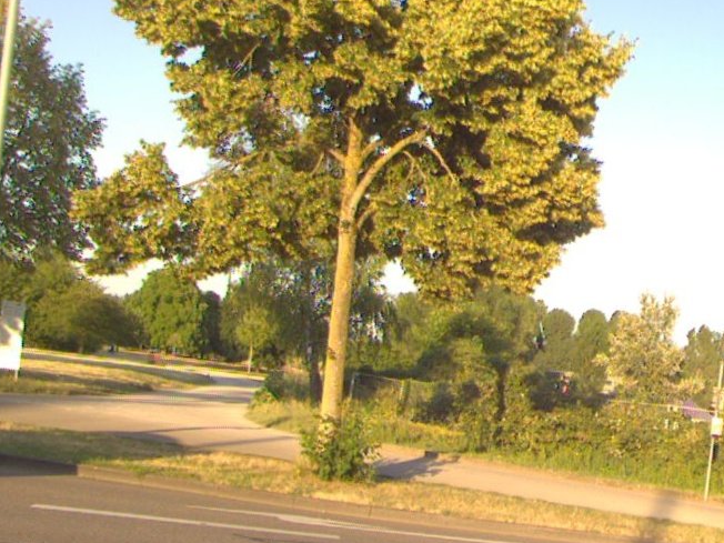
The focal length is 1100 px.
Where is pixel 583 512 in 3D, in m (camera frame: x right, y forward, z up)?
(3.53, 17.26, -3.72)

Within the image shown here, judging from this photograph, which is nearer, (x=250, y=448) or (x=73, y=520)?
(x=73, y=520)

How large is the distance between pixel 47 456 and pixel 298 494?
3.53 m

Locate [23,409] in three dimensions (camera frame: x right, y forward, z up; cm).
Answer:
(-655, 2376, -274)

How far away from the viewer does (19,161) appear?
26.2 m

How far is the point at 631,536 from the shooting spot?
14420mm

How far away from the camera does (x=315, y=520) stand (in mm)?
13360

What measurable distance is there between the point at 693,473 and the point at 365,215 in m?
10.8

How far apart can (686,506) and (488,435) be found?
8997 mm

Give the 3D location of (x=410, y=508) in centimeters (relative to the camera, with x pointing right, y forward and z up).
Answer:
(63, 1484, -306)

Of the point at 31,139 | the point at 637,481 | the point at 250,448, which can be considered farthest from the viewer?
the point at 31,139

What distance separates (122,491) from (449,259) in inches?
228

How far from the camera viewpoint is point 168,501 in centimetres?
1342

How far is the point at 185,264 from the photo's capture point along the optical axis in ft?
58.2

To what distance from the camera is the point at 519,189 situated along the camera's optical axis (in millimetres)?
14961

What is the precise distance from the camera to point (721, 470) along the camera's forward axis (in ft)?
82.4

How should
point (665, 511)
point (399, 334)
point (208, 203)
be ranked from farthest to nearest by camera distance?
point (399, 334), point (665, 511), point (208, 203)

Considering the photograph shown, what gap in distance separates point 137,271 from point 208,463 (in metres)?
2.98

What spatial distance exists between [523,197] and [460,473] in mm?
7566

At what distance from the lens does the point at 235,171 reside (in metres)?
17.9

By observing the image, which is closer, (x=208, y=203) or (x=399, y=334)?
(x=208, y=203)

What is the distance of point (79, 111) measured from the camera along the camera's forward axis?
28146 mm

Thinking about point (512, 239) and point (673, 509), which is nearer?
point (512, 239)
